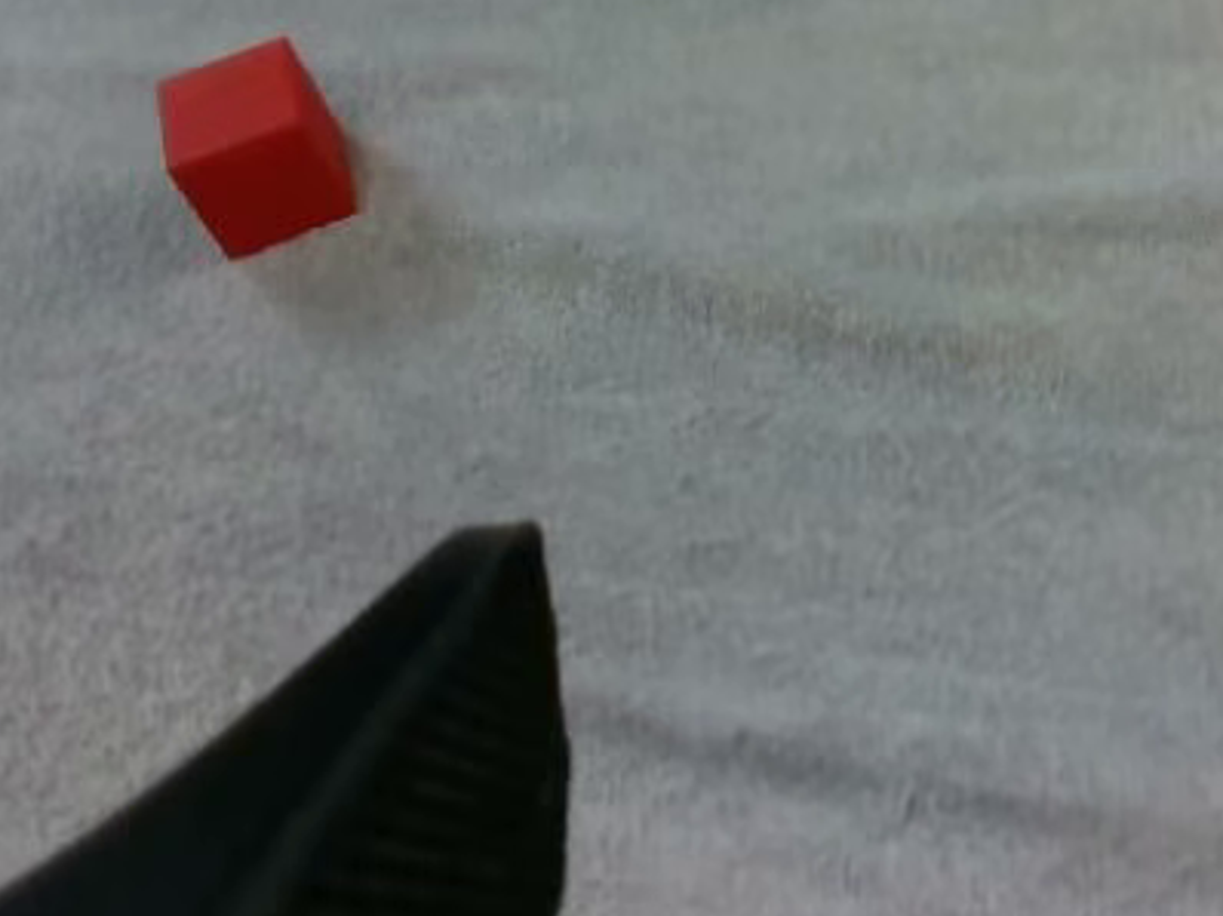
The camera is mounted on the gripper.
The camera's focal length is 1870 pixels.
**Width of the red cube near [256, 152] please.**
4.6 cm

